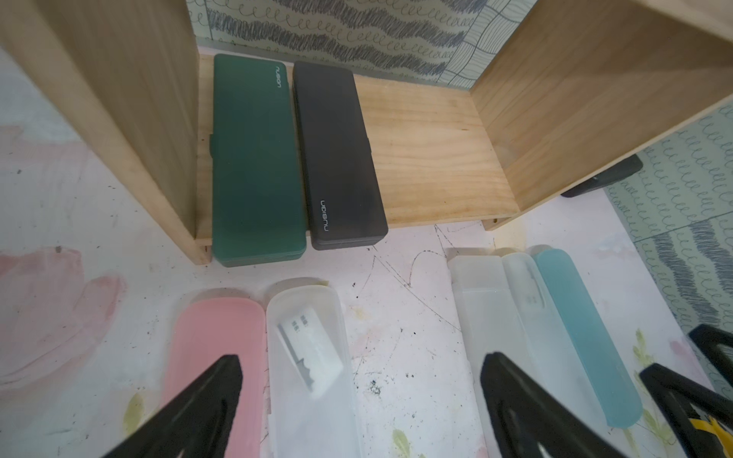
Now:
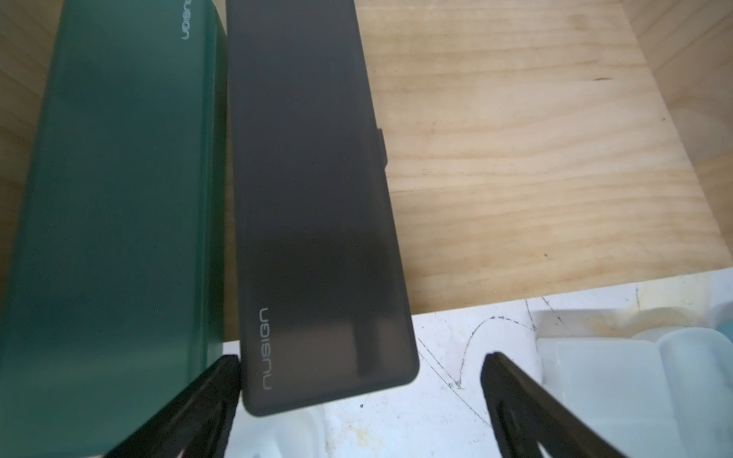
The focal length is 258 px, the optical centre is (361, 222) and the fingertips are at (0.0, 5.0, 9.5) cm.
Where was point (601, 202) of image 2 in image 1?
[466, 182]
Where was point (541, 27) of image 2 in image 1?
[437, 103]
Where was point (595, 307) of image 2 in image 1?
[474, 246]
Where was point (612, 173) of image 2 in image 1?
[471, 170]
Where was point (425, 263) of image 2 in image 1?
[393, 201]
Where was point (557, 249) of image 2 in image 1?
[449, 199]
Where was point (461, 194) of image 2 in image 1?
[406, 173]
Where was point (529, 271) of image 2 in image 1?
[438, 208]
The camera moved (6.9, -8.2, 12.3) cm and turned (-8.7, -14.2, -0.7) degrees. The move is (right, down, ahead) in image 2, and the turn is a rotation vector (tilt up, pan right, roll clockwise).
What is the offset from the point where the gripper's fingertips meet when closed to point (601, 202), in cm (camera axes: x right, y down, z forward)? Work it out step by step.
Same point in image 1: (466, 182)
Lens distortion: small
With the camera's turn undone = (466, 182) rotated by (8.7, 14.2, 0.7) degrees = (558, 133)
Disparity in y = 133 - 202 = -69 px
Pixels from centre = 133 - 222 = -89 px
Depth = (focal length * move down - pixels from centre * move ahead) / disparity = (258 * (-8.2) - (-89) * 12.3) / (-69) = (-2115.6 - (-1094.7)) / (-69) = -1020.9 / (-69) = 14.8 cm
Right of the camera = (x - centre x) * depth / focal length = (601 - 361) * 14.8 / 258 = 13.8 cm
Down from the camera = (y - centre y) * depth / focal length = (202 - 222) * 14.8 / 258 = -1.1 cm
From the fingertips = (right, down, depth) - fingertips = (13.8, -1.1, 14.8) - (0.0, 5.0, 9.5) = (13.8, -6.1, 5.3) cm
Would the fingertips close on that exact spot? no
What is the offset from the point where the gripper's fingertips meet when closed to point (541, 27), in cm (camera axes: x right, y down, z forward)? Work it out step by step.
Same point in image 1: (437, 103)
Lens distortion: small, but non-square pixels can throw off triangulation
Depth ~ 18.2 cm
Right of the camera ~ 12.8 cm
Down from the camera ~ -13.0 cm
From the fingertips = (right, down, depth) - fingertips = (12.8, -13.0, 18.2) - (0.0, 5.0, 9.5) = (12.8, -18.0, 8.7) cm
Would the fingertips close on that exact spot? no
